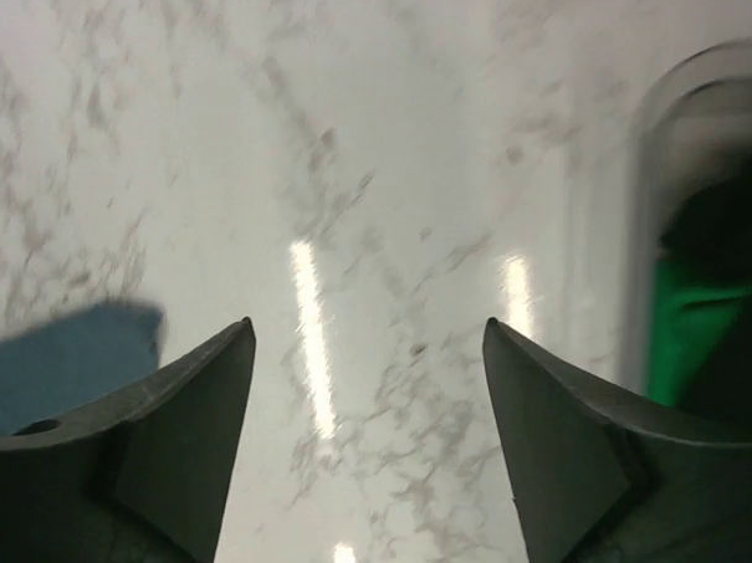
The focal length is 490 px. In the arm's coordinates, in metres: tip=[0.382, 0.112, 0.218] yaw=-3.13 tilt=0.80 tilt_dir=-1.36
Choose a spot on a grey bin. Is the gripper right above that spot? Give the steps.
Grey bin: at (639, 153)
Spot straight below the gripper: (426, 270)
Error right in the picture ≈ 0.136 m
Error up in the picture ≈ 0.077 m
Picture right, in the arm's axes = (cos(yaw), sin(yaw)) = (cos(-3.13), sin(-3.13)) = (-1.000, -0.012)
Picture up, in the arm's axes = (-sin(yaw), cos(yaw)) = (0.012, -1.000)
Move = error right × picture right + error up × picture up = 0.136 × (-1.000, -0.012) + 0.077 × (0.012, -1.000) = (-0.135, -0.079) m
Target = tip + move = (0.382, 0.112) + (-0.135, -0.079) = (0.247, 0.033) m
Distance to move = √((-0.135)² + (-0.079)²) = 0.156 m
Lined up (within 0.02 m)? 0.156 ≥ 0.02, so no
